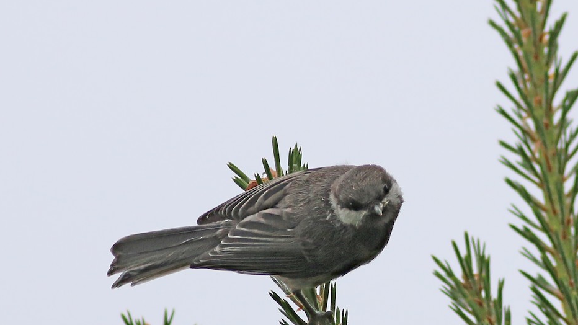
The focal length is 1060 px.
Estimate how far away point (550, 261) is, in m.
0.233
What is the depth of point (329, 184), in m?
0.426
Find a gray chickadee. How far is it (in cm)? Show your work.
Pixel: (276, 229)
Opposite edges: (109, 267), (401, 203)
Apparent span = sqrt((401 - 109)**2 + (267 - 203)**2) = 299 px
Actual span ~ 11.8 cm
Distance = focal length * actual span / apparent span = 1060 * 11.8 / 299 = 41.8 cm
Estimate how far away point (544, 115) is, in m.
0.231
